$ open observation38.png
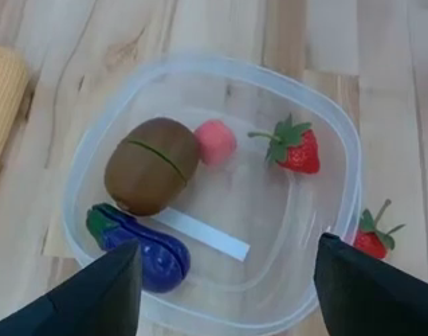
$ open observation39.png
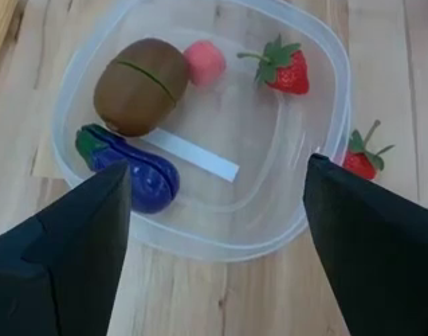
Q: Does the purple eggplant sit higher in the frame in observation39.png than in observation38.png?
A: yes
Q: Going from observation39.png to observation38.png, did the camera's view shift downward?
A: no
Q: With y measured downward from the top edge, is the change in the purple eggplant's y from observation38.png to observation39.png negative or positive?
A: negative
